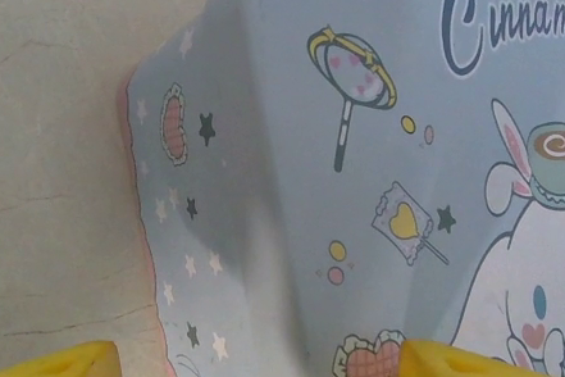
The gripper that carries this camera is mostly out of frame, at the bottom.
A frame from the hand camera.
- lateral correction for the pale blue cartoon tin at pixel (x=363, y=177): Right
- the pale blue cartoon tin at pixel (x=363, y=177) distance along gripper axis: 1.2 centimeters
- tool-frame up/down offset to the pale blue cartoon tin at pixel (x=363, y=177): 3.4 centimeters up
